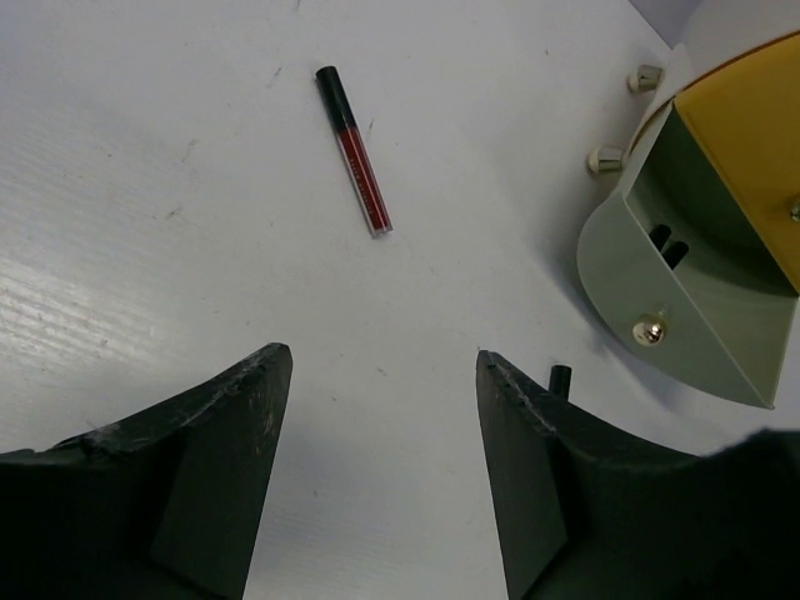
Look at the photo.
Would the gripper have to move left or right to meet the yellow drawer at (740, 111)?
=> Right
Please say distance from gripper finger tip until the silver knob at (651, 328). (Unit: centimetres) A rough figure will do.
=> 27 cm
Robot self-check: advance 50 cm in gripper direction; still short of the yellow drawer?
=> No
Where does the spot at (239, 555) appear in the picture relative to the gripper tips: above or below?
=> Below
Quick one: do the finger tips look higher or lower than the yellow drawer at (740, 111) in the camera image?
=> Lower
